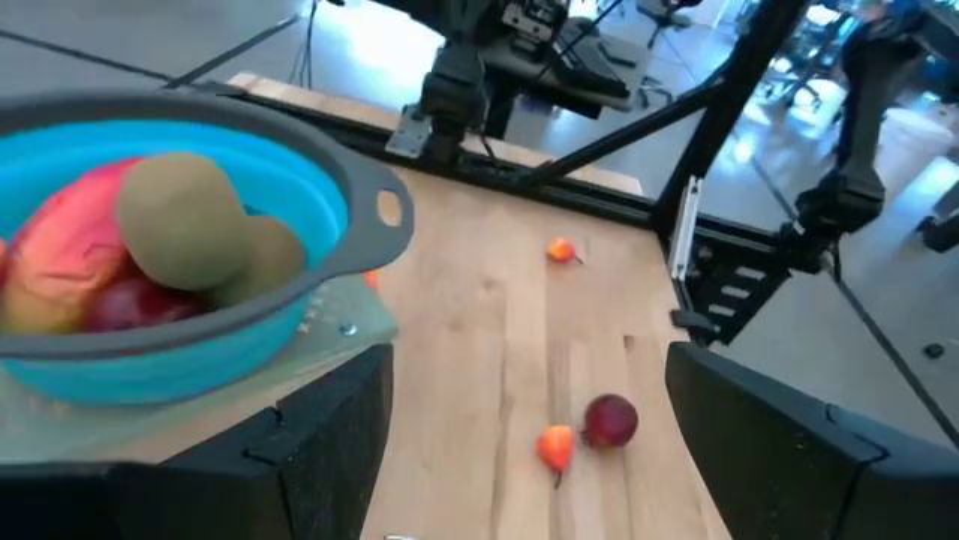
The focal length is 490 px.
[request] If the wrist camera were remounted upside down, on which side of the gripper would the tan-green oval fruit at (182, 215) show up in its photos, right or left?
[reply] Right.
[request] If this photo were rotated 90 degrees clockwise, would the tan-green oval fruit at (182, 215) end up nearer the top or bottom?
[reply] Top.
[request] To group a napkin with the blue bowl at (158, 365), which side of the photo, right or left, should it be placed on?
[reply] Left.
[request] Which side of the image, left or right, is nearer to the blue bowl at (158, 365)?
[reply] Left.
